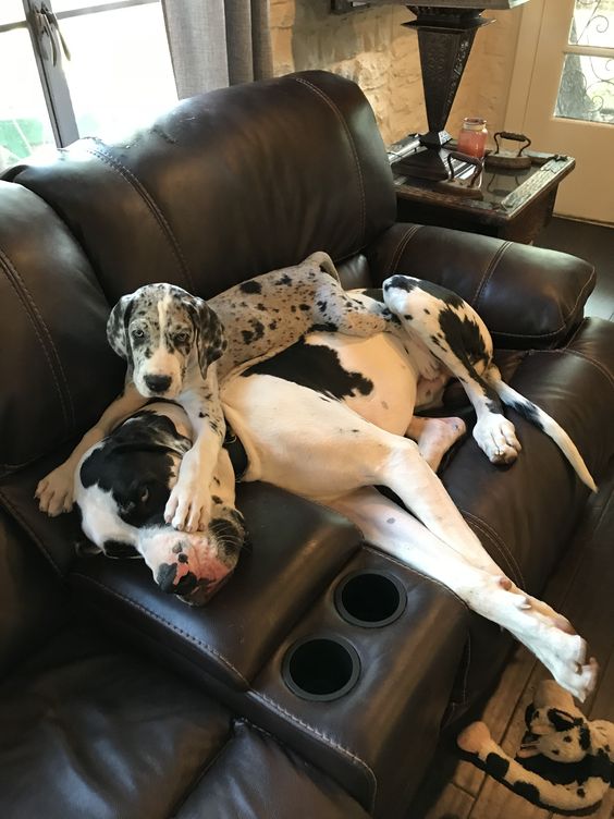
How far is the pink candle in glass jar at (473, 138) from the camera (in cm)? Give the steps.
Edges: (473, 117), (473, 157)
Actual size ≈ 15.1 cm
Apparent size = 157 - 117 = 40 px
Focal length ≈ 700 px
Depth = focal length * actual size / apparent size = 700 * 15.1 / 40 = 264.2 cm
